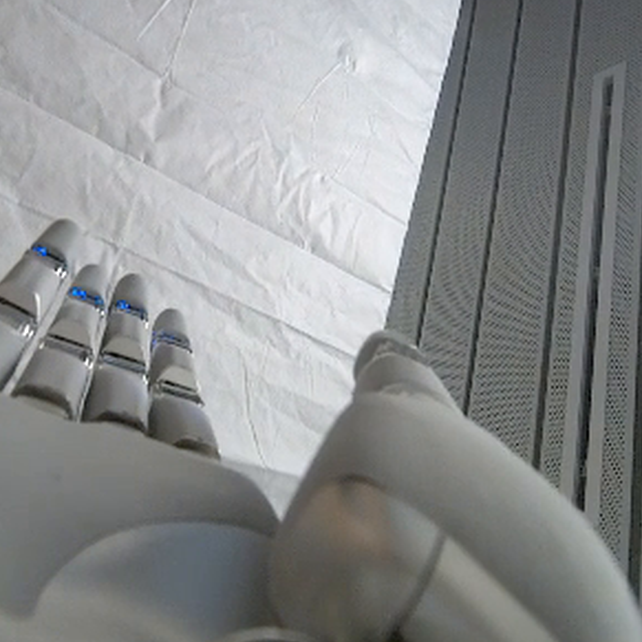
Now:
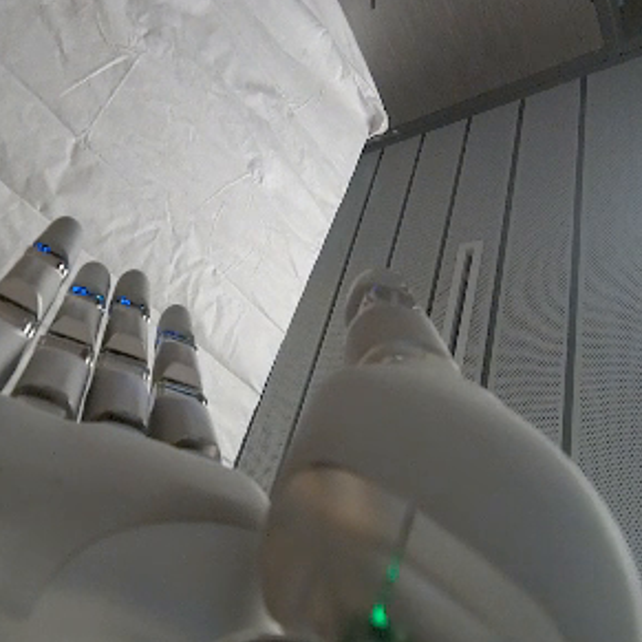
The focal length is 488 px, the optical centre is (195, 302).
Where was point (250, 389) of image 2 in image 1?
[381, 291]
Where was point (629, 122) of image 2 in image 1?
out of view
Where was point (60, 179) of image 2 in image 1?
[155, 125]
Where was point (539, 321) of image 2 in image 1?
out of view
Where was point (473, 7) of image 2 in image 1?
out of view
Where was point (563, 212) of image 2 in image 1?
out of view
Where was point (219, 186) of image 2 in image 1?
[311, 86]
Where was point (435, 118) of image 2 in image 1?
out of view
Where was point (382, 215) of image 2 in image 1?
[489, 67]
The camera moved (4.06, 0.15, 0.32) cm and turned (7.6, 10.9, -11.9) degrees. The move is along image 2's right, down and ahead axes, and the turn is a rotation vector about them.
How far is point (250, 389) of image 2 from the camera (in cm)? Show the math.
Match in image 1: (381, 291)
Lens distortion: small, but non-square pixels can throw off triangulation
Depth ~ 86.0 cm
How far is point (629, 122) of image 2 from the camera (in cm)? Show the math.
Match in image 1: out of view, so can't triangulate
Depth ~ 163.2 cm
